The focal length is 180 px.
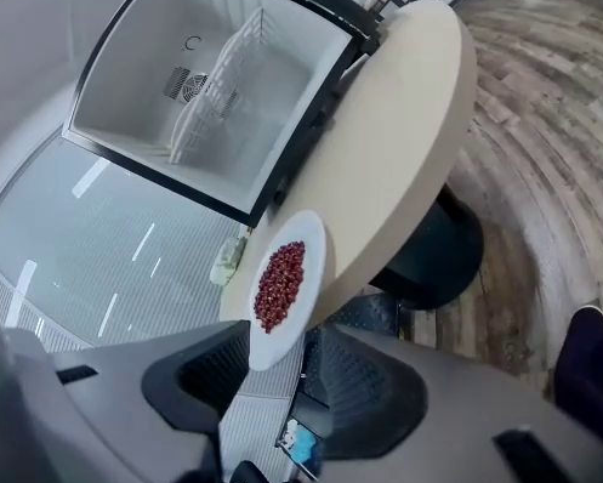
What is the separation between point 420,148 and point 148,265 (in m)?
1.11

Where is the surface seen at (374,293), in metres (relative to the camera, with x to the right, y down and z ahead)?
(0.324, 0.229, 0.783)

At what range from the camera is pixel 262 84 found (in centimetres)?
38.7

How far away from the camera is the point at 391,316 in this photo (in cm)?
67.0

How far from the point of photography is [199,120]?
29.4 centimetres

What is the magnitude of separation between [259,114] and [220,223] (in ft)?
2.60

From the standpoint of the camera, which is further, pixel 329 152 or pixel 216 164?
pixel 216 164

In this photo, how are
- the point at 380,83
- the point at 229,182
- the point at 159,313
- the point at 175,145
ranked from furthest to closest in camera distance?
the point at 159,313 → the point at 229,182 → the point at 175,145 → the point at 380,83

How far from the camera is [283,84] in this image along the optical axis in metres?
0.40

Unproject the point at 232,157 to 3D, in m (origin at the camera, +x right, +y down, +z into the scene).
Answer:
(-0.184, -0.228, 0.447)

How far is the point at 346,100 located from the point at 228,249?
18.78 inches

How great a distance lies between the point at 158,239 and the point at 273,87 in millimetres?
927

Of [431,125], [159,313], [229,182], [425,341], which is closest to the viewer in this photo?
[431,125]

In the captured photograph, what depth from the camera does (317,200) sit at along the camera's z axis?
7.97 inches

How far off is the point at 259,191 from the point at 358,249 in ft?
0.79

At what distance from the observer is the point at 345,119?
23.1 centimetres

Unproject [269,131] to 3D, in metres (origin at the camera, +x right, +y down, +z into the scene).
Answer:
(-0.081, -0.294, 0.441)

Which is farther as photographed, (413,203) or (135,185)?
(135,185)

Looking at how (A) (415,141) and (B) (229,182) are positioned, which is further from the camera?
(B) (229,182)

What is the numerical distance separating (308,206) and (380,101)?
14.2 centimetres

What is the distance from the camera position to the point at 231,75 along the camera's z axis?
29.8 cm

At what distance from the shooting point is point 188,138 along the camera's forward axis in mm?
292

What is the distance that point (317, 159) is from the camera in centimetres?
26.6
